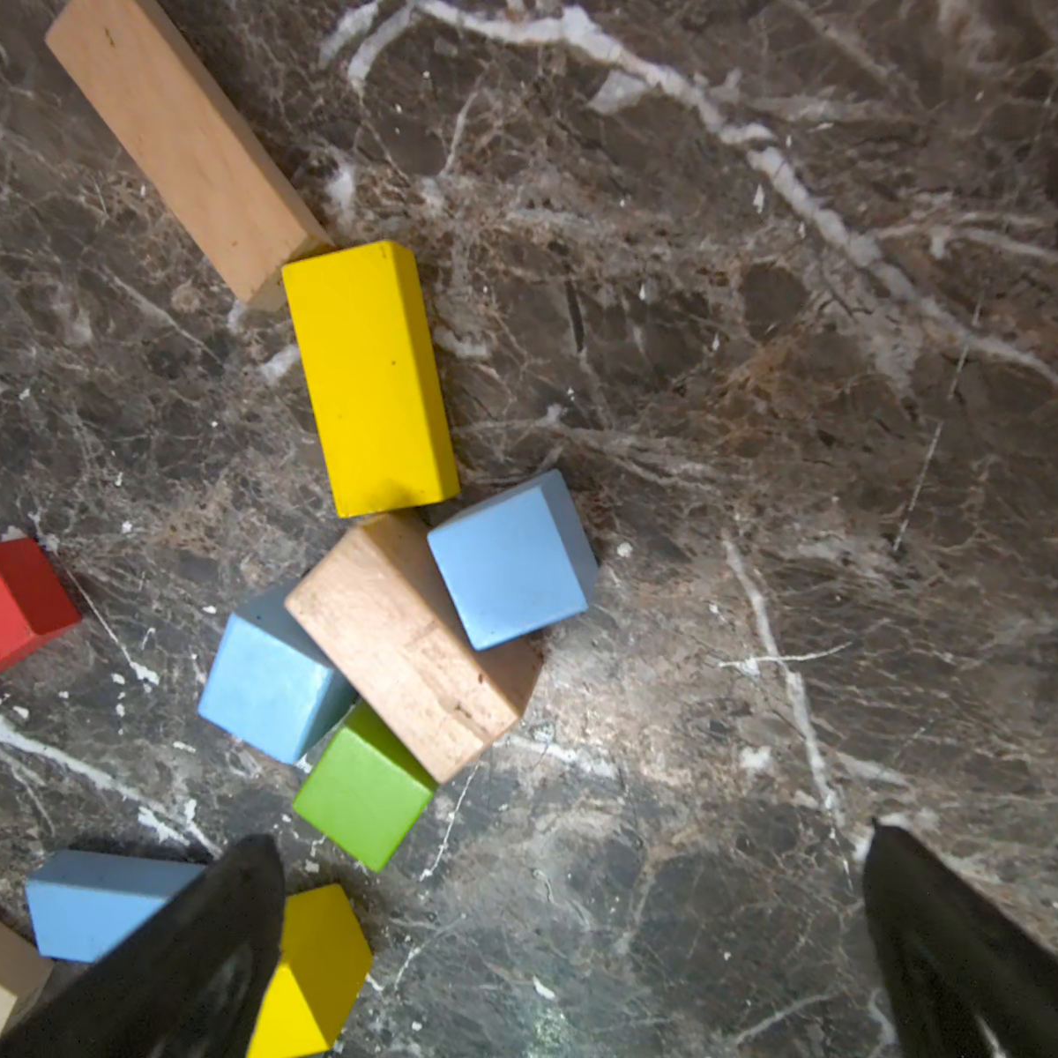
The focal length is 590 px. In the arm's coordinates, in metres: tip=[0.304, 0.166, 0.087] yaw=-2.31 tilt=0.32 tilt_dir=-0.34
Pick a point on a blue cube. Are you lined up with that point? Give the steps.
Blue cube: pixel (278, 696)
Going straight down, the gripper lands at: (609, 665)
Offset right in the picture ≈ -0.082 m
Offset up in the picture ≈ 0.000 m
Picture right, in the arm's axes = (cos(yaw), sin(yaw)) = (cos(-2.31), sin(-2.31)) = (-0.674, -0.739)
Picture up, in the arm's axes = (-sin(yaw), cos(yaw)) = (0.739, -0.674)
Move = offset right * picture right + offset up * picture up = -0.082 * (-0.674, -0.739) + 0.000 * (0.739, -0.674) = (0.055, 0.061) m
Goal = tip + move = (0.304, 0.166) + (0.055, 0.061) = (0.359, 0.227) m
Length of the move = sqrt(0.055^2 + 0.061^2) = 0.082 m
Lined up (within 0.02 m)? 0.082 >= 0.02, so no
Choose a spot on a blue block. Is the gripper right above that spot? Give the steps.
Blue block: pixel (513, 553)
Going straight down, the gripper lands at: (609, 665)
Offset right in the picture ≈ -0.020 m
Offset up in the picture ≈ 0.037 m
Picture right, in the arm's axes = (cos(yaw), sin(yaw)) = (cos(-2.31), sin(-2.31)) = (-0.674, -0.739)
Picture up, in the arm's axes = (-sin(yaw), cos(yaw)) = (0.739, -0.674)
Move = offset right * picture right + offset up * picture up = -0.020 * (-0.674, -0.739) + 0.037 * (0.739, -0.674) = (0.041, -0.010) m
Goal = tip + move = (0.304, 0.166) + (0.041, -0.010) = (0.345, 0.156) m
Length of the move = sqrt(0.041^2 + (-0.010)^2) = 0.042 m
Lined up (within 0.02 m)? 0.042 >= 0.02, so no
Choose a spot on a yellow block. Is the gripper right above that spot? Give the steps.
Yellow block: pixel (354, 292)
Going straight down, the gripper lands at: (609, 665)
Offset right in the picture ≈ -0.062 m
Offset up in the picture ≈ 0.093 m
Picture right, in the arm's axes = (cos(yaw), sin(yaw)) = (cos(-2.31), sin(-2.31)) = (-0.674, -0.739)
Picture up, in the arm's axes = (-sin(yaw), cos(yaw)) = (0.739, -0.674)
Move = offset right * picture right + offset up * picture up = -0.062 * (-0.674, -0.739) + 0.093 * (0.739, -0.674) = (0.111, -0.017) m
Goal = tip + move = (0.304, 0.166) + (0.111, -0.017) = (0.415, 0.149) m
Length of the move = sqrt(0.111^2 + (-0.017)^2) = 0.112 m
Lined up (within 0.02 m)? 0.112 >= 0.02, so no
